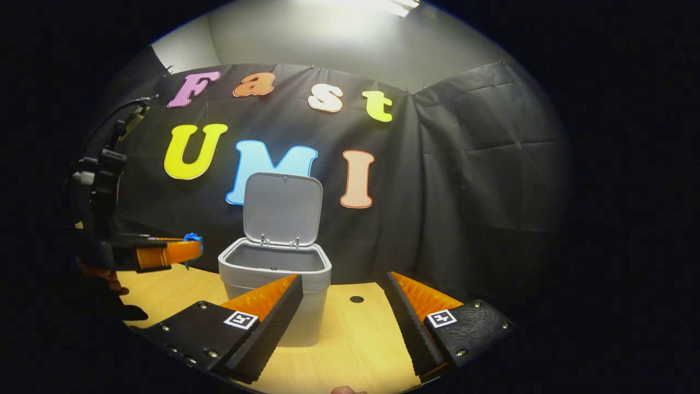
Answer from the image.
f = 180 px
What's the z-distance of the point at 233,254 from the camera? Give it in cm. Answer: 28.3 centimeters
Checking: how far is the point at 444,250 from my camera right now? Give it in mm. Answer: 740 millimeters
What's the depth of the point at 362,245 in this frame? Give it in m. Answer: 0.791 meters
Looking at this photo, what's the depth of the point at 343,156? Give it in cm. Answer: 77.4 centimeters
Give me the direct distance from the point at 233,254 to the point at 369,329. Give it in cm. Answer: 43.8 centimeters
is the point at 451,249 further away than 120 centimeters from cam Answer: No
